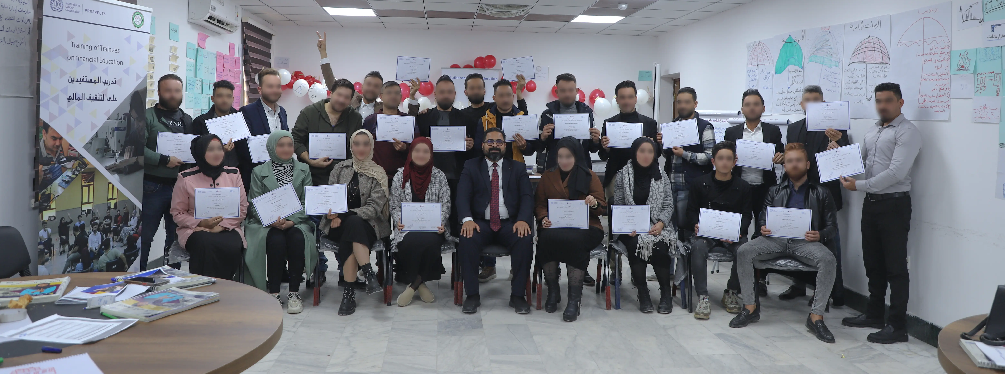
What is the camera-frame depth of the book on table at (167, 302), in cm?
185.9
